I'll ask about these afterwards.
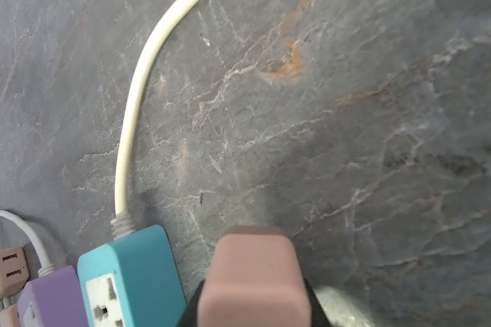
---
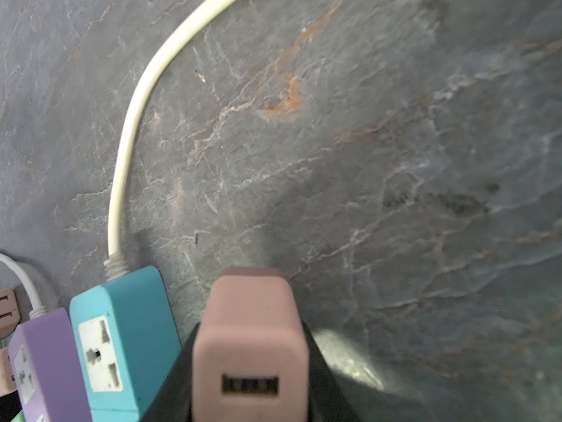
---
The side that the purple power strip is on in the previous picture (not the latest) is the left.
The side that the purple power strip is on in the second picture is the left.
